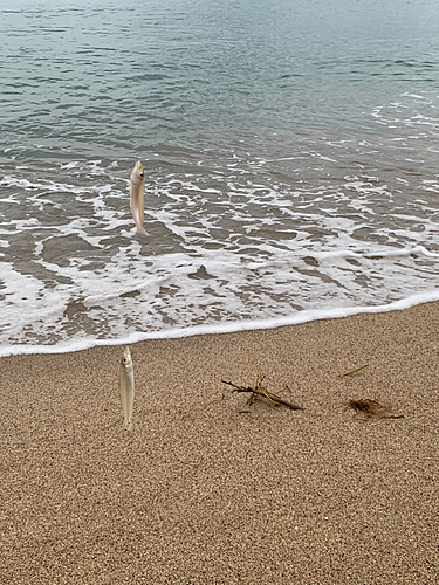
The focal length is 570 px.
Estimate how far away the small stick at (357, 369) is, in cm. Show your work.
Edges: (343, 376), (368, 365)
Actual span ≈ 17.2 cm
Span in the image = √((368 - 343)² + (376 - 365)²) = 27 px
Distance = focal length · actual span / span in the image = 570 · 17.2 / 27 = 363.1 cm
